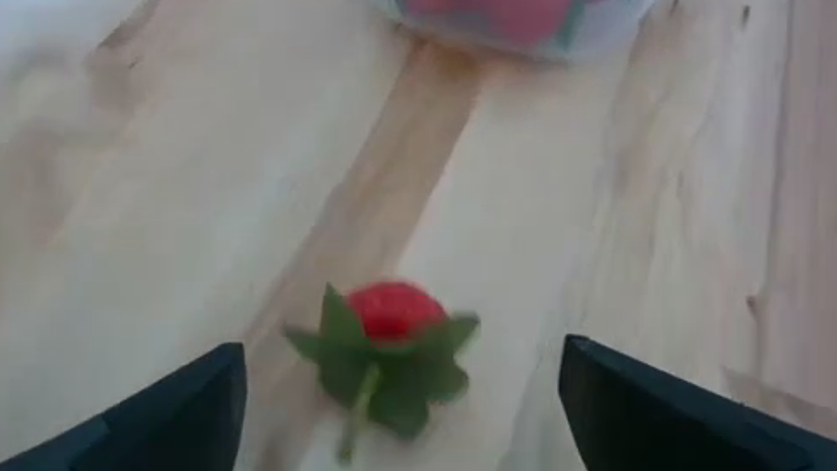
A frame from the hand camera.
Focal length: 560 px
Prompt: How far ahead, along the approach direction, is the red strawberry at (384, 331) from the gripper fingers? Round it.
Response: The red strawberry at (384, 331): 2 centimetres.

